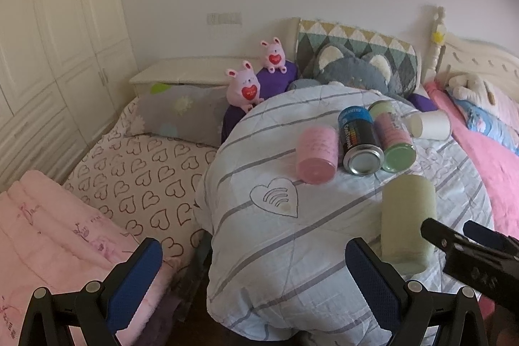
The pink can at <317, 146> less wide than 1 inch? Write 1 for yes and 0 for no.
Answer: 0
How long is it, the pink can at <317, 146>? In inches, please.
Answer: 3.3
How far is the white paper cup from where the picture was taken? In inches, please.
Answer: 13.3
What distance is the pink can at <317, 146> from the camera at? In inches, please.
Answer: 11.1
